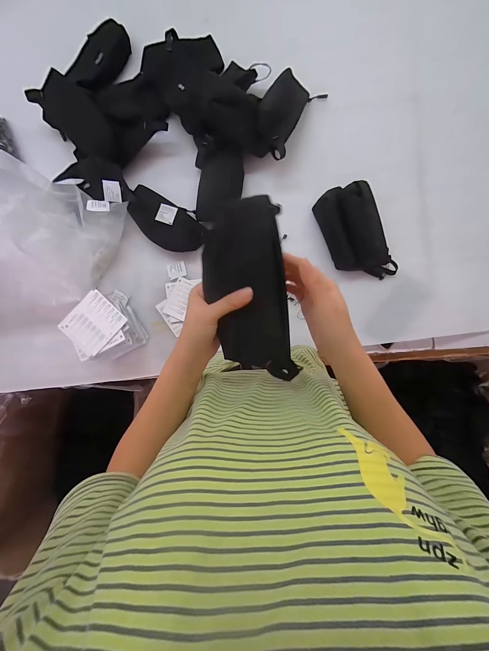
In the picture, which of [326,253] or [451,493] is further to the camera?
[326,253]

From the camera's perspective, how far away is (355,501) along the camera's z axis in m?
0.188

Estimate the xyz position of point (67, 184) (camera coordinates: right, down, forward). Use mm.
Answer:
(-365, -292, 531)

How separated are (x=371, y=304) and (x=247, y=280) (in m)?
0.436

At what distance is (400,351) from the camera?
600mm

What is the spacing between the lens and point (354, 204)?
1.816 ft

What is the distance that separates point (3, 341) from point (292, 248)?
73.1 cm

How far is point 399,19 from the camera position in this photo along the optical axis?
0.617 meters

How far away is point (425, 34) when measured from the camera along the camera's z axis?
59.7 cm

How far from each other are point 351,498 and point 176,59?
835 millimetres

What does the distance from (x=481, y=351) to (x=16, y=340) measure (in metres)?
1.110

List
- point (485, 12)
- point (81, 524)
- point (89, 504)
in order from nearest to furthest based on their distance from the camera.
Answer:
1. point (81, 524)
2. point (89, 504)
3. point (485, 12)

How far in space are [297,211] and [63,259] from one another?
52.0cm

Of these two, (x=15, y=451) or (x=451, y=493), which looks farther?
(x=15, y=451)

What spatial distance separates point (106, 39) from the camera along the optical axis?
23.22 inches

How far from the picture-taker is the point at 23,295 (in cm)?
57.1

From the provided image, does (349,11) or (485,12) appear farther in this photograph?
(349,11)

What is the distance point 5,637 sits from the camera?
0.155m

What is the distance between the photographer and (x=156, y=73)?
57.9cm

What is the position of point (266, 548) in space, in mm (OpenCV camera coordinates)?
(15, 151, 173)

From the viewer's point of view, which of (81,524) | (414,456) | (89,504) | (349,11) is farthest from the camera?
(349,11)

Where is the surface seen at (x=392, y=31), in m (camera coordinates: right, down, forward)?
(0.364, -0.724, 0.632)

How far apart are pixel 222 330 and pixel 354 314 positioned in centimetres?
41.8
